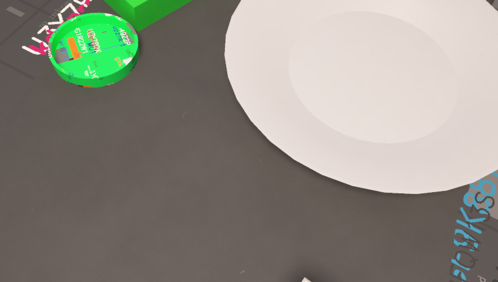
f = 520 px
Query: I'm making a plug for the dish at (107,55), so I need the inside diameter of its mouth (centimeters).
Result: 5
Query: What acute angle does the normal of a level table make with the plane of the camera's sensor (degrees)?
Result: 57
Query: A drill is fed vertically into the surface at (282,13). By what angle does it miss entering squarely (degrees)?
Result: 24
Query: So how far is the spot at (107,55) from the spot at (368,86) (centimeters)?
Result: 17
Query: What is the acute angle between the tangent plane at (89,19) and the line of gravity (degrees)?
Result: 4
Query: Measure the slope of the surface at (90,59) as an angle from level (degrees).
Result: 0
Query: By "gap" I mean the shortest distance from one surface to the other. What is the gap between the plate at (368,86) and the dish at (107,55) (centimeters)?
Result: 6
